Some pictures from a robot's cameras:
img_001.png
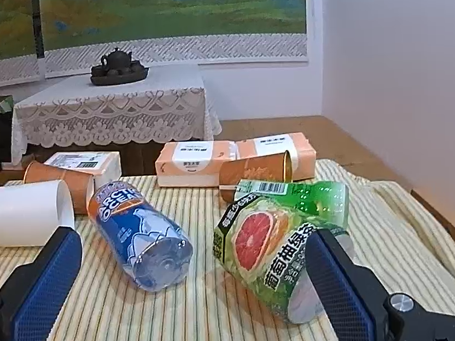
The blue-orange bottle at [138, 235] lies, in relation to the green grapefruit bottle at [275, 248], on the left side of it in the image.
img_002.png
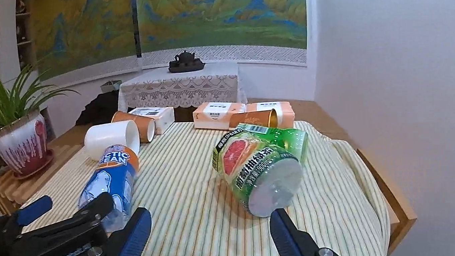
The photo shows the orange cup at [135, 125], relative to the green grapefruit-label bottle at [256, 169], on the left.
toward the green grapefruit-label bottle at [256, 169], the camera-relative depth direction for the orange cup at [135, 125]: closer
